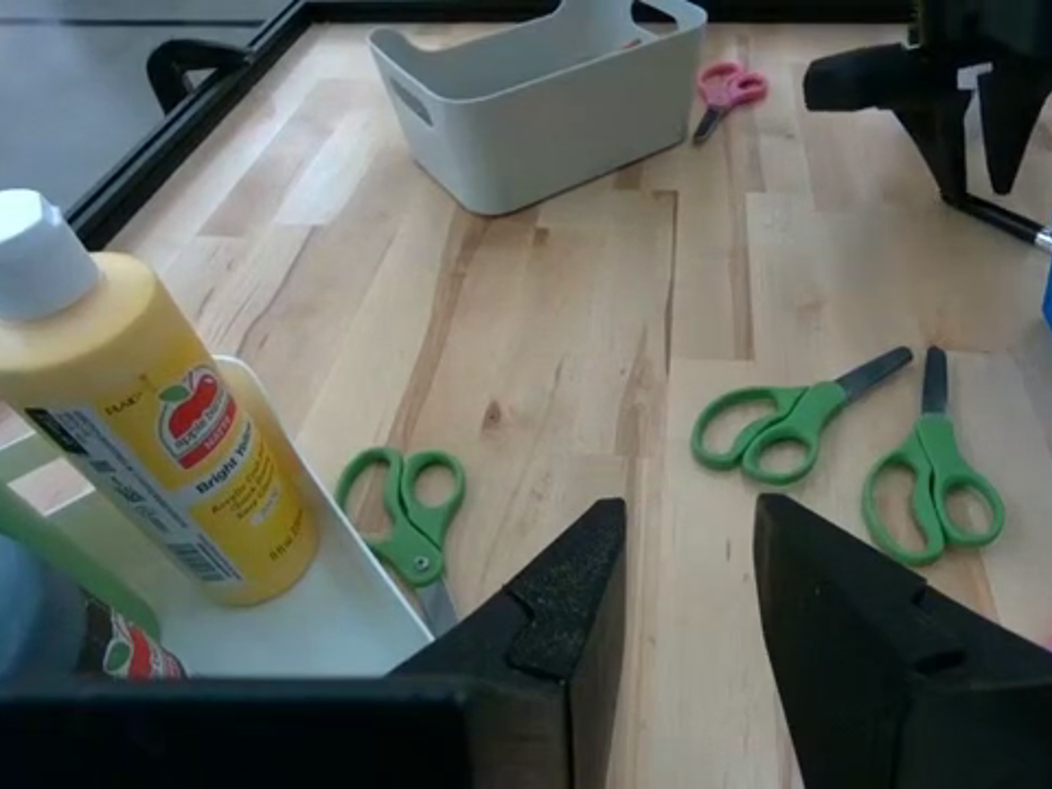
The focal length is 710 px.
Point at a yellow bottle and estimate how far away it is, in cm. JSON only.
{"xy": [82, 347], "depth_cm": 18.0}
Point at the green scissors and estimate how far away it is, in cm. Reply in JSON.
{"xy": [807, 404], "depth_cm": 33.4}
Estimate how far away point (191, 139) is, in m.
0.52
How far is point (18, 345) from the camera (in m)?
0.18
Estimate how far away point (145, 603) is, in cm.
27.0
